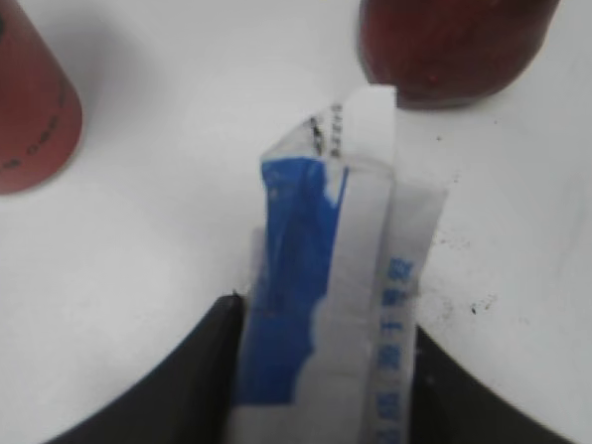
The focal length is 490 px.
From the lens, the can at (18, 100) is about 13.6 centimetres away.
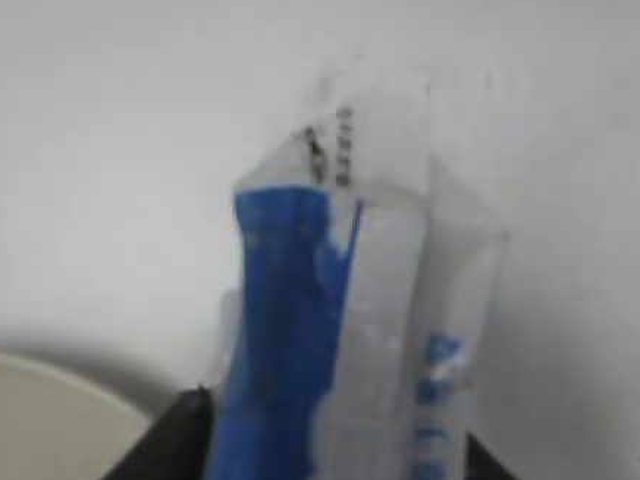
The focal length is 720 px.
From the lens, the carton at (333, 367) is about 7.8 centimetres away.
